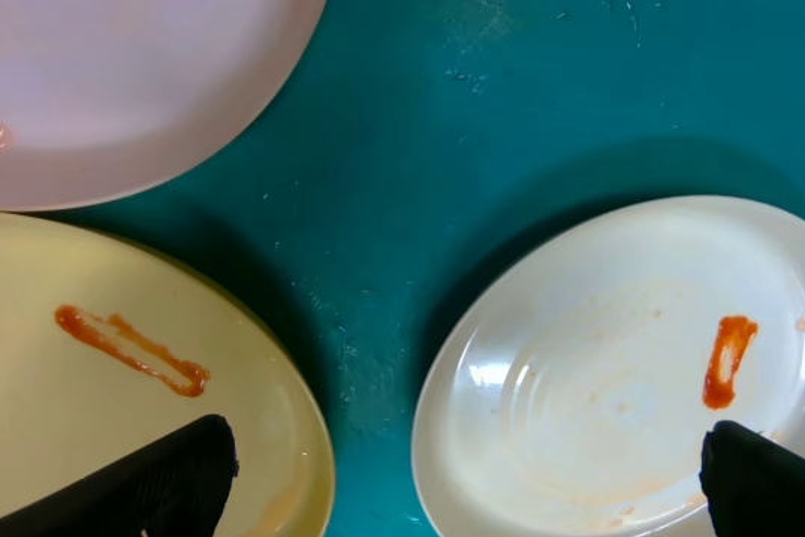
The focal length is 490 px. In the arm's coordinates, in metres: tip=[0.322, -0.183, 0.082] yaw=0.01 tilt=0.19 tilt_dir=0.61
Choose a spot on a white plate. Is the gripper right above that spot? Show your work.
White plate: pixel (564, 421)
Spot straight below the gripper: (429, 282)
Offset right in the picture ≈ 0.054 m
Offset up in the picture ≈ -0.064 m
Picture right, in the arm's axes = (cos(yaw), sin(yaw)) = (cos(0.01), sin(0.01)) = (1.000, 0.010)
Picture up, in the arm's axes = (-sin(yaw), cos(yaw)) = (-0.010, 1.000)
Move = offset right × picture right + offset up × picture up = 0.054 × (1.000, 0.010) + (-0.064) × (-0.010, 1.000) = (0.055, -0.063) m
Target = tip + move = (0.322, -0.183) + (0.055, -0.063) = (0.377, -0.246) m
Length of the move = √(0.055² + (-0.063)²) = 0.084 m
Lined up (within 0.02 m)? 0.084 ≥ 0.02, so no
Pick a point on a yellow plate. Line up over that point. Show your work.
Yellow plate: pixel (80, 410)
Spot straight below the gripper: (429, 282)
Offset right in the picture ≈ -0.125 m
Offset up in the picture ≈ -0.043 m
Picture right, in the arm's axes = (cos(yaw), sin(yaw)) = (cos(0.01), sin(0.01)) = (1.000, 0.010)
Picture up, in the arm's axes = (-sin(yaw), cos(yaw)) = (-0.010, 1.000)
Move = offset right × picture right + offset up × picture up = -0.125 × (1.000, 0.010) + (-0.043) × (-0.010, 1.000) = (-0.125, -0.044) m
Target = tip + move = (0.322, -0.183) + (-0.125, -0.044) = (0.197, -0.227) m
Length of the move = √((-0.125)² + (-0.044)²) = 0.133 m
Lined up before the move (within 0.02 m)? 0.133 ≥ 0.02, so no
